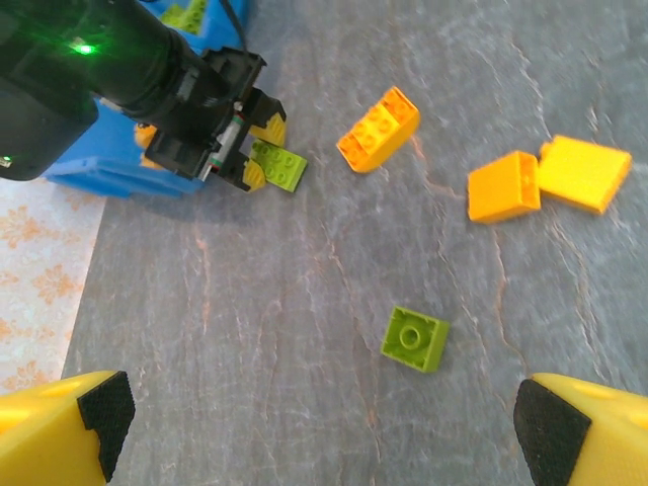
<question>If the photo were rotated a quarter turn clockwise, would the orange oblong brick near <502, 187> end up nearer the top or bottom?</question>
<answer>bottom</answer>
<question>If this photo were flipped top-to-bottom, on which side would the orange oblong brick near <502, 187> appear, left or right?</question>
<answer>right</answer>
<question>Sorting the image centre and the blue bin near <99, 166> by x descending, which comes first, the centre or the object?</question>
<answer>the centre</answer>
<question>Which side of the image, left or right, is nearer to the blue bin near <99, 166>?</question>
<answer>left</answer>
